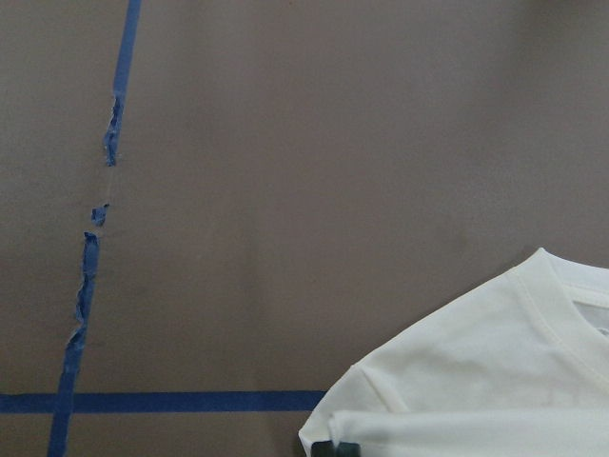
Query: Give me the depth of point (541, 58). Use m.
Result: Roughly 0.324 m from the viewpoint.
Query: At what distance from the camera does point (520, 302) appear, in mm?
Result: That's 256 mm.
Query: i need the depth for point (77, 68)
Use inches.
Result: Somewhere near 12.6 in.
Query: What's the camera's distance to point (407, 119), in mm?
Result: 303 mm or so.
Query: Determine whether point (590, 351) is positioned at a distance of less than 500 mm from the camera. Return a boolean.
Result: true
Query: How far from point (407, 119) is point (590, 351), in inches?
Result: I'd say 7.0 in.
